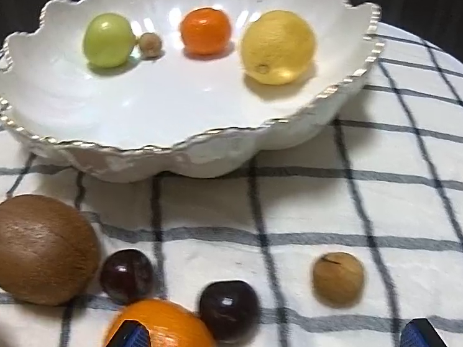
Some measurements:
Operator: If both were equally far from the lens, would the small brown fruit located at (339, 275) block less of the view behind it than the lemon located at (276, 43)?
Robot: Yes
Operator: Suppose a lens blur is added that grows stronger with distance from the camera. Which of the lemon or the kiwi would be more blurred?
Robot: The lemon
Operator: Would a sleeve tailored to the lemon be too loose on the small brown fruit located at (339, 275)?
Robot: Yes
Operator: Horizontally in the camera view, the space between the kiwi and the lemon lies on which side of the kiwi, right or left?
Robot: Right
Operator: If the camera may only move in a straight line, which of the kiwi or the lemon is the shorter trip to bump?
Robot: The kiwi
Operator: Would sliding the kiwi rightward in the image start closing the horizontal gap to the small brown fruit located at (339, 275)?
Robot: Yes
